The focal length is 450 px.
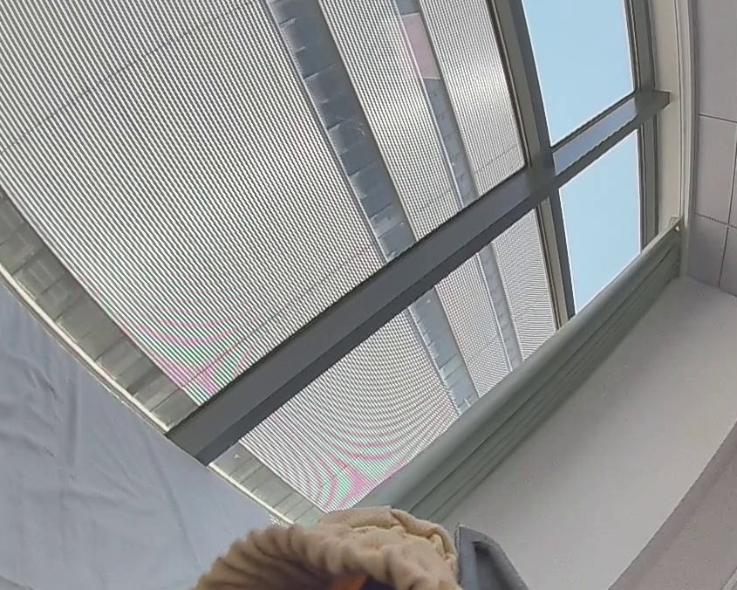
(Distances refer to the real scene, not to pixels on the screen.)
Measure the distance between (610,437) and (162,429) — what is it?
6.282 ft

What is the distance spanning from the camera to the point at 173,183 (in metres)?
1.088

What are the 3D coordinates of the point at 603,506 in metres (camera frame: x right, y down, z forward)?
(1.016, 0.942, 1.697)

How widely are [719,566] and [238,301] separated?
2.729m

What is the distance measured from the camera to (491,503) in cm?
191.8

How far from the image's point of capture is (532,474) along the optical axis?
1943mm

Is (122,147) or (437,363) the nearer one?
(122,147)

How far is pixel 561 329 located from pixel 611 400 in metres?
0.492

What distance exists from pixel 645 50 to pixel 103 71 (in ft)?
7.385

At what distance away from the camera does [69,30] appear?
0.817 meters

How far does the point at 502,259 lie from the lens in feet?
5.752

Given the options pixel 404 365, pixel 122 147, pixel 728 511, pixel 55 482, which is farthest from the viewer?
pixel 728 511

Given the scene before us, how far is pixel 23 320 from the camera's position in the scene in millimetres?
840

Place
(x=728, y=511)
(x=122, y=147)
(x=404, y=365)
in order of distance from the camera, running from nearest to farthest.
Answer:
(x=122, y=147), (x=404, y=365), (x=728, y=511)

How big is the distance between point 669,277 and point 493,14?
6.449 ft

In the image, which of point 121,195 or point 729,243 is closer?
point 121,195

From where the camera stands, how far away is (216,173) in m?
1.138

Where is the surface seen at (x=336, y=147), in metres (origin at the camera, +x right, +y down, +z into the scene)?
(-0.099, -0.429, 1.284)

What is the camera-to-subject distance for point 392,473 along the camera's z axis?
1.848 meters

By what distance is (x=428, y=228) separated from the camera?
1.604 metres

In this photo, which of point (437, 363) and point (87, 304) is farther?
point (437, 363)

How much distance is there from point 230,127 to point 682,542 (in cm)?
288.2

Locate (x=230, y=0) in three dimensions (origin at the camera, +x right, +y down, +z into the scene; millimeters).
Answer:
(-353, -711, 974)
